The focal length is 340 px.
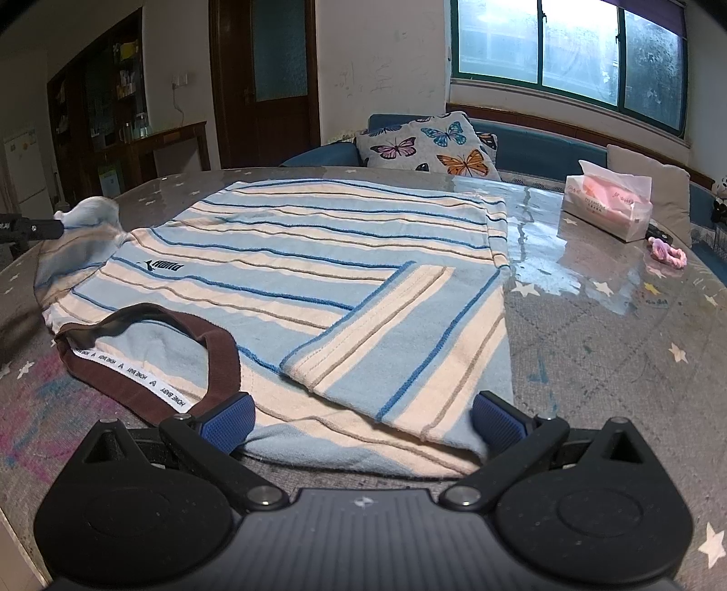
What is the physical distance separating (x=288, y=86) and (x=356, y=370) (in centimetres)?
263.2

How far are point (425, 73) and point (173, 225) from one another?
187.2 cm

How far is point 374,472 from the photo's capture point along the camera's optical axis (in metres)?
0.13

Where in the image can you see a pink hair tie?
[667, 254]

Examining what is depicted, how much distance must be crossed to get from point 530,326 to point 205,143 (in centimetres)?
274.2

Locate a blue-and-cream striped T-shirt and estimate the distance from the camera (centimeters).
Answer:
(291,254), 30.0 centimeters

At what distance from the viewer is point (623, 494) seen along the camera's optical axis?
0.143ft

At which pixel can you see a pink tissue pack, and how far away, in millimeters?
(609, 205), 345 millimeters

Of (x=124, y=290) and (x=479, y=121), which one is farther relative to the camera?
(x=479, y=121)

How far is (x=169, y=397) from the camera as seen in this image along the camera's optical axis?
0.16 metres

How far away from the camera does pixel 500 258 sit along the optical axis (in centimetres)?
26.8

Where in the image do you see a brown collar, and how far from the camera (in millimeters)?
(149, 359), 183 millimeters

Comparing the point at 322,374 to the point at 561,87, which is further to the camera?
the point at 561,87

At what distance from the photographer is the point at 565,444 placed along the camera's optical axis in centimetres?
7.7

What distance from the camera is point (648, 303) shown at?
0.746ft

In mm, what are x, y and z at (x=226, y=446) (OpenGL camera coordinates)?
(-47, -45, -104)

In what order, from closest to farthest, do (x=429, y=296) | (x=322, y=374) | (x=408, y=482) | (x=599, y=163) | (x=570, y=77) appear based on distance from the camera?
(x=408, y=482) < (x=322, y=374) < (x=429, y=296) < (x=599, y=163) < (x=570, y=77)

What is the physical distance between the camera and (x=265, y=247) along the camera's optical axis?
31.2cm

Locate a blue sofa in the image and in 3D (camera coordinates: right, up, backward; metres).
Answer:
(541,155), at (0.959, 0.848, -1.484)

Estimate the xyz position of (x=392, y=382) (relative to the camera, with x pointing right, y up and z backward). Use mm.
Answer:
(15, -34, -164)

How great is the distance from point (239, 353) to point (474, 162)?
1.52 meters

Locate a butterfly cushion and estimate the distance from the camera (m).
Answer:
(431,144), 1.421 m

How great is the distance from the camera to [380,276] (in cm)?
25.8
